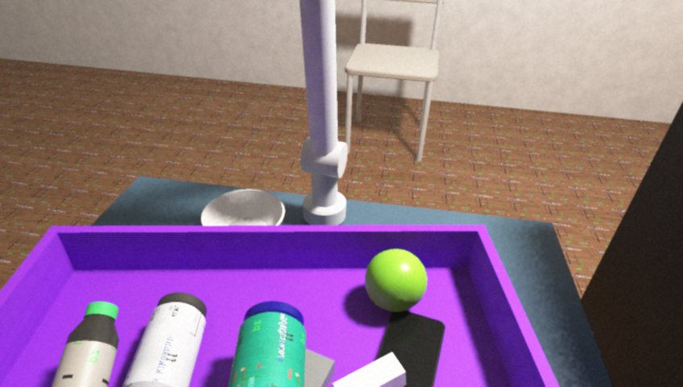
estimated depth of the bottle at (89,349) (millimetres)	411
Euclidean distance the bowl at (244,209) to the jar at (270,347) (millimetres)	351
further back: the bowl at (244,209) or the jar at (270,347)	bowl
Distance (the bottle at (89,349), the surface at (610,368)) (millimetres)	762
estimated 3D distance, the surface at (192,269) to the surface at (195,177) (millimetres)	1547
the surface at (309,80) depth (from camera) (millimetres)	568
closer: the surface at (178,305) or the surface at (195,177)	surface at (178,305)
the surface at (426,226) depth from viewpoint (millimetres)	609
